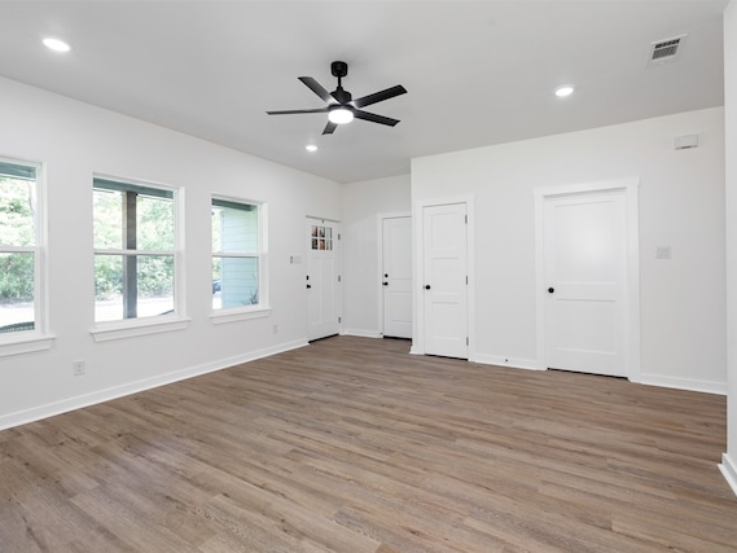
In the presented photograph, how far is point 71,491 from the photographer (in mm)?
2099

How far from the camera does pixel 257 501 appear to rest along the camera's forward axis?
1.96 metres

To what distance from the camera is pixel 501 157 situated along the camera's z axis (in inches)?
176

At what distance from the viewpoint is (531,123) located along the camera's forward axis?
3.84 m

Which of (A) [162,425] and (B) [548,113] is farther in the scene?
(B) [548,113]

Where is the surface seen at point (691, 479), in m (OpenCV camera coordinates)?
(1.87, 1.18, 2.04)

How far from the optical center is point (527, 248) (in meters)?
4.33

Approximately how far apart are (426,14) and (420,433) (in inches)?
112

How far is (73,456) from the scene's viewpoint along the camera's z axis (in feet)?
8.17

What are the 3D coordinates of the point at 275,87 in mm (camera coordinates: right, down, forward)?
(-789, -1608, 3093)

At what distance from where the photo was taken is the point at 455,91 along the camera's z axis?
315 centimetres

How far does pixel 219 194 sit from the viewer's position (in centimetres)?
464

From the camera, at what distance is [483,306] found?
15.2ft

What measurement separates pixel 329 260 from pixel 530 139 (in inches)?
148

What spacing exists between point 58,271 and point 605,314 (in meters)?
5.47

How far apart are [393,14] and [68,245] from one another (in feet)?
10.9

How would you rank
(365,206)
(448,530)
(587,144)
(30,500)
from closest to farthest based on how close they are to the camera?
1. (448,530)
2. (30,500)
3. (587,144)
4. (365,206)

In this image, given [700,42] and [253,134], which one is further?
[253,134]

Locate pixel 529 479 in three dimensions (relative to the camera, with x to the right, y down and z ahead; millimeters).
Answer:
(947, 1197, 2095)

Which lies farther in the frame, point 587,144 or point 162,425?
point 587,144

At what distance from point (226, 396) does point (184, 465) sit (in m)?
1.25

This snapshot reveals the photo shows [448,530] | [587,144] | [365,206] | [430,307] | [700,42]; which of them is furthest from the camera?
[365,206]

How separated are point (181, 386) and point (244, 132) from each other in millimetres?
2881
